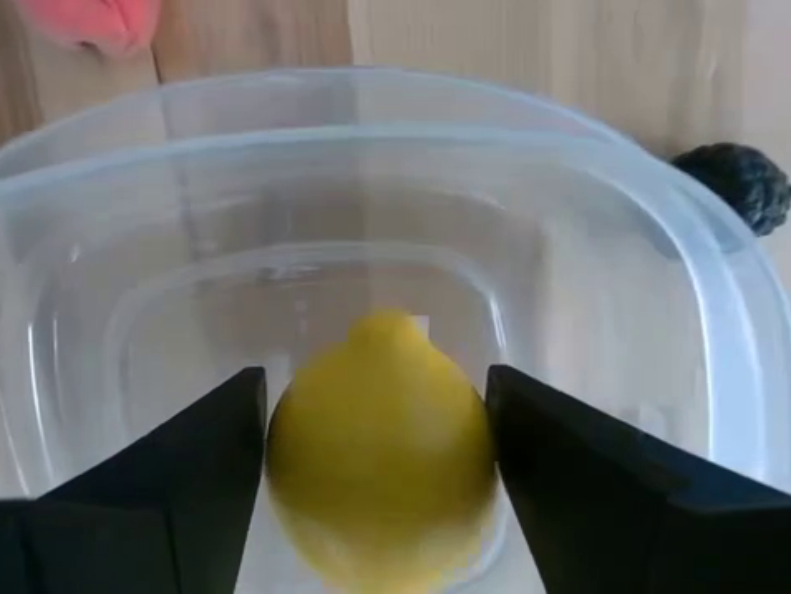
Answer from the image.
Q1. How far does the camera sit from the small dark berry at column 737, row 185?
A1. Roughly 0.114 metres from the viewpoint.

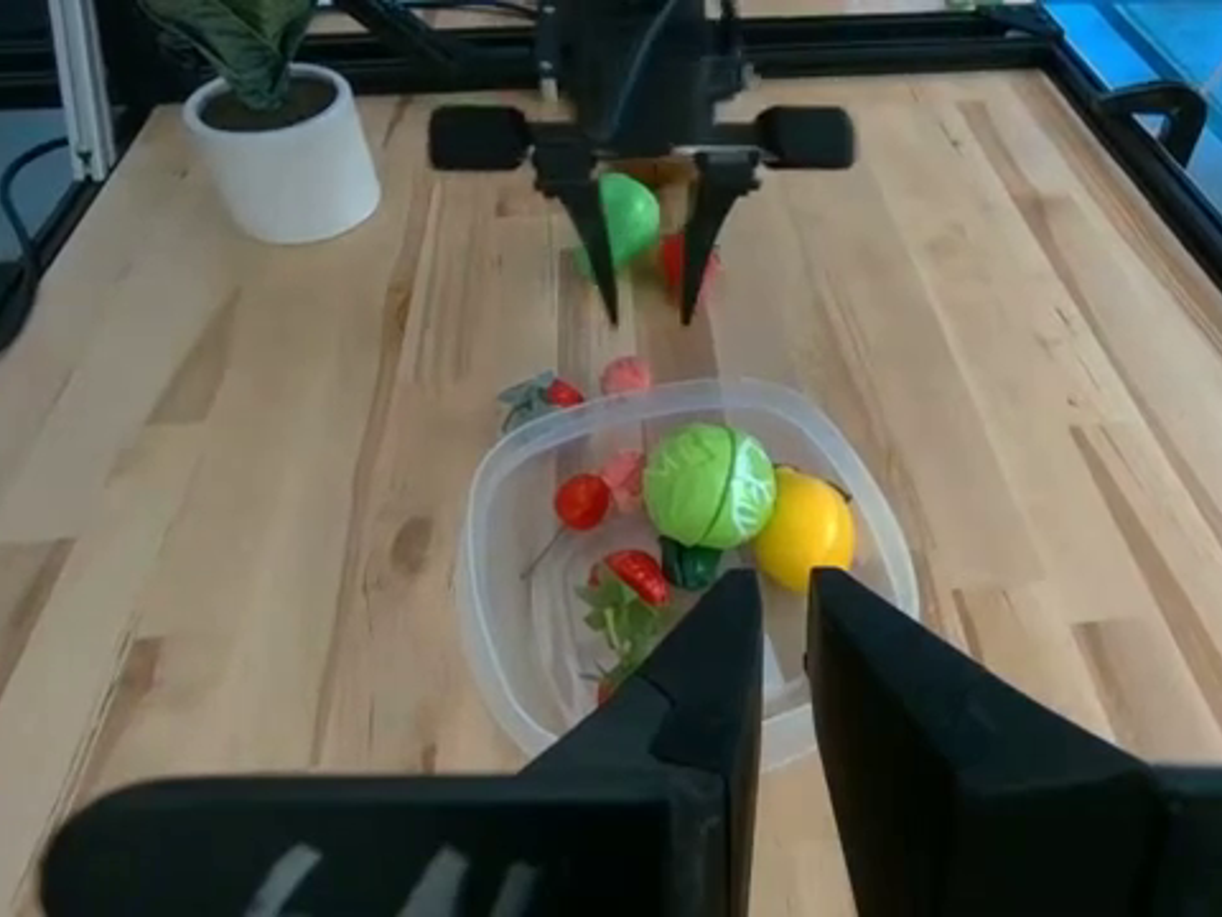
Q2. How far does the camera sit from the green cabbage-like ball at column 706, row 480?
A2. Roughly 0.331 metres from the viewpoint.

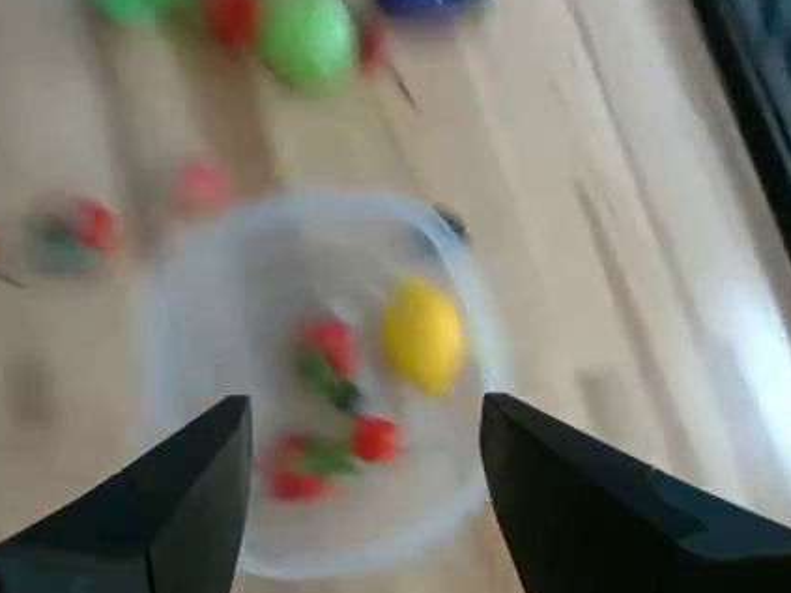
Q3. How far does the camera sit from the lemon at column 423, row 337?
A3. Roughly 0.292 metres from the viewpoint.

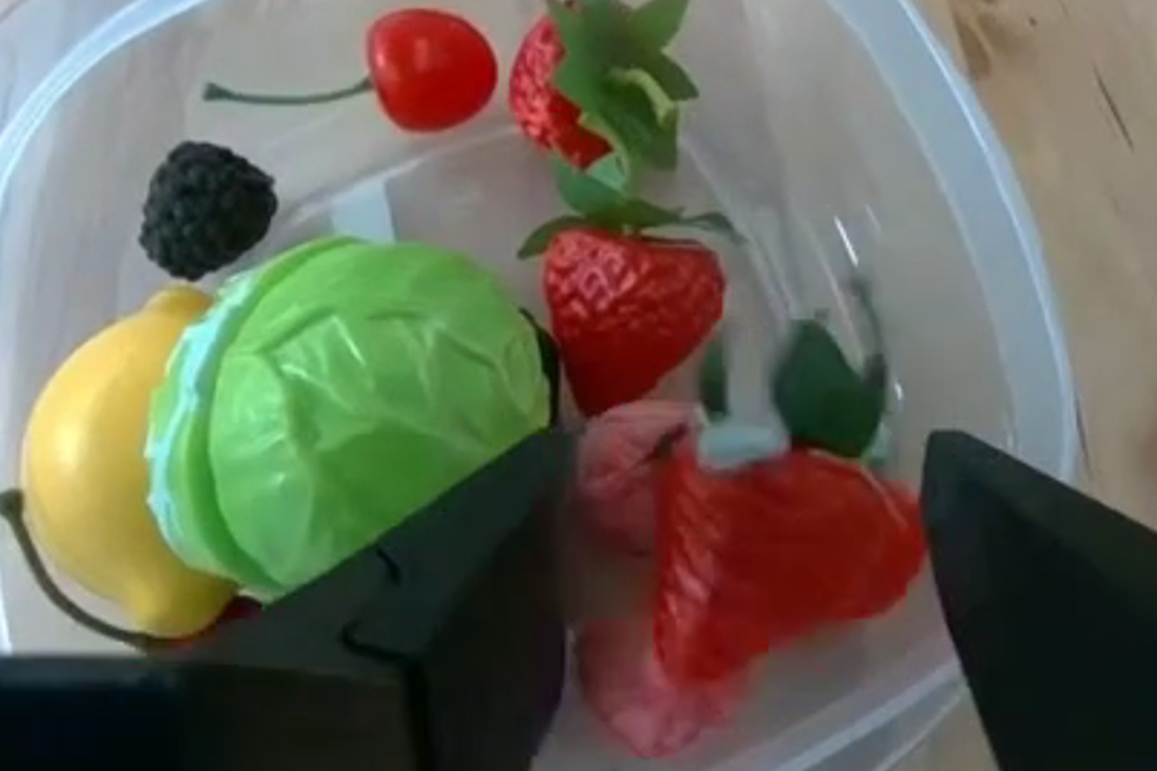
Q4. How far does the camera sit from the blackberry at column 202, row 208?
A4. Roughly 0.176 metres from the viewpoint.

